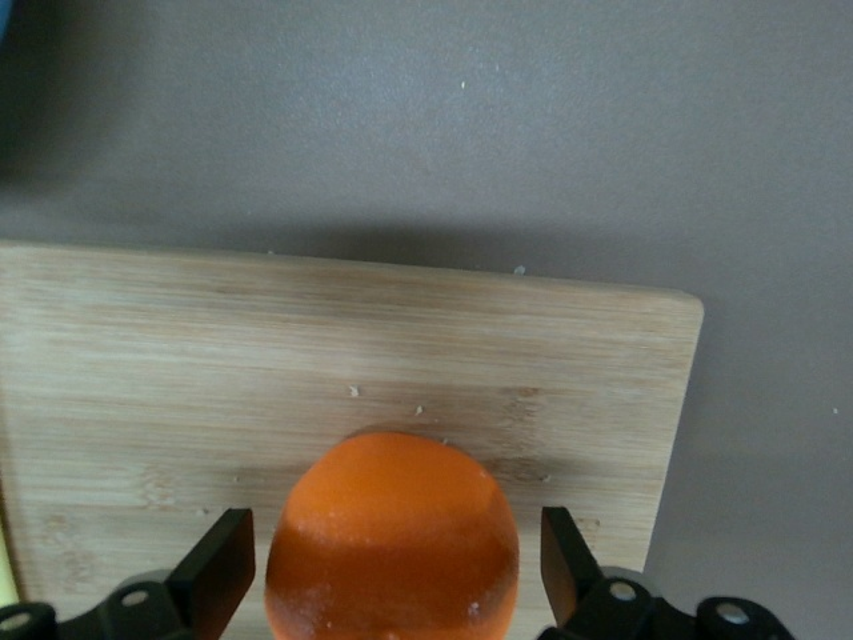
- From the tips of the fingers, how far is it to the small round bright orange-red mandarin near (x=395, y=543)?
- 3.4cm
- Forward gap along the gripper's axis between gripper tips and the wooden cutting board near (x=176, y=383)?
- 0.8cm
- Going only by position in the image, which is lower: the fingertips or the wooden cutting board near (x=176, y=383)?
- the fingertips
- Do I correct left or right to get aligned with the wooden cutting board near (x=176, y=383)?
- left
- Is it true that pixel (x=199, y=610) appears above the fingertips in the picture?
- no
